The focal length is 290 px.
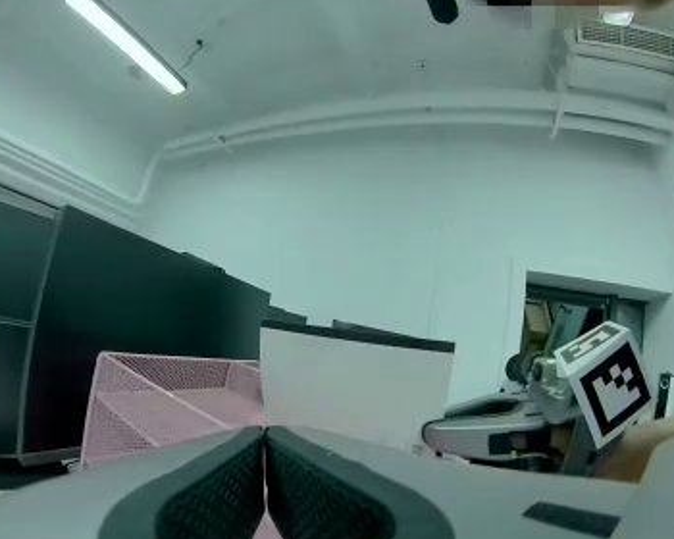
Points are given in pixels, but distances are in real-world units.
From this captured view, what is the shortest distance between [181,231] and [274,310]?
2235mm

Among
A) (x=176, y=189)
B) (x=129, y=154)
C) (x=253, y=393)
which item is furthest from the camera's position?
(x=176, y=189)

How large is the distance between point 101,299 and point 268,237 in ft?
7.76

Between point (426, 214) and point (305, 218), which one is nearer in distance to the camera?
point (426, 214)

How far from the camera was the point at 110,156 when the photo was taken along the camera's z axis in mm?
2420

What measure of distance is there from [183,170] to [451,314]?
3354 mm

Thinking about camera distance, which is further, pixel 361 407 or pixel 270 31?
pixel 270 31

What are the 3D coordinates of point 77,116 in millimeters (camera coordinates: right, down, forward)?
(-2445, -1623, 1967)

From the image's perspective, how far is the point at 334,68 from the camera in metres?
2.39

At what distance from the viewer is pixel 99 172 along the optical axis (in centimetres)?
232.1

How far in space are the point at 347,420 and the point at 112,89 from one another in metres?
3.74

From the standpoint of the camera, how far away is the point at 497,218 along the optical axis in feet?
6.88

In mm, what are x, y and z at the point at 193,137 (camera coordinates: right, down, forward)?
(-1493, -1488, 2768)

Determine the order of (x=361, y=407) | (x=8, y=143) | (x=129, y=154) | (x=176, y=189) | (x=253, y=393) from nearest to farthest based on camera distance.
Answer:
1. (x=361, y=407)
2. (x=253, y=393)
3. (x=8, y=143)
4. (x=129, y=154)
5. (x=176, y=189)

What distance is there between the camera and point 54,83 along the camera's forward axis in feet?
5.42

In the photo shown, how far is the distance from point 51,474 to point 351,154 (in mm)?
2798

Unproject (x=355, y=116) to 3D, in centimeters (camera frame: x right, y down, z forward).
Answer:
(19.1, -125.4, 230.6)

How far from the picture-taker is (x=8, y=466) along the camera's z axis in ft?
0.65

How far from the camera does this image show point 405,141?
2502mm

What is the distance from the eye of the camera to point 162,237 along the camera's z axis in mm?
3011

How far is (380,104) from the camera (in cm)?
218.1

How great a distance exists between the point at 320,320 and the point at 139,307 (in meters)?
1.95

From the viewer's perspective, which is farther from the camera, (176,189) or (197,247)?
(176,189)
